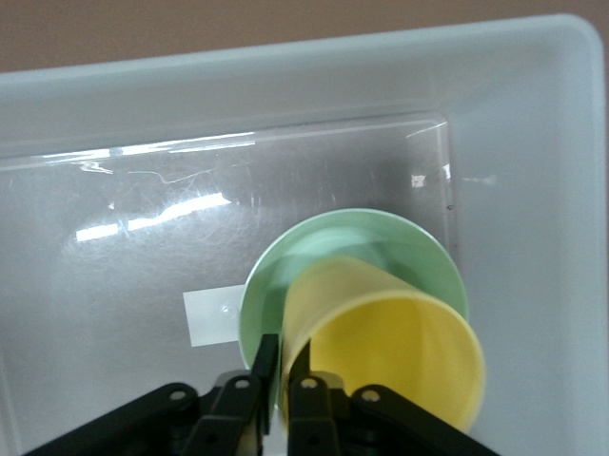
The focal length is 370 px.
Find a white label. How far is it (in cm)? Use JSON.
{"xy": [211, 316], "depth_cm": 23.3}
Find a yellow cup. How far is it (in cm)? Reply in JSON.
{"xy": [385, 347], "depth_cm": 20.0}
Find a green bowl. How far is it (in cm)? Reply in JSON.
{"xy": [357, 247], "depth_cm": 22.0}
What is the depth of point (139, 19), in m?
0.21
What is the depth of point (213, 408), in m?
0.10
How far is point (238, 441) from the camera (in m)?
0.09
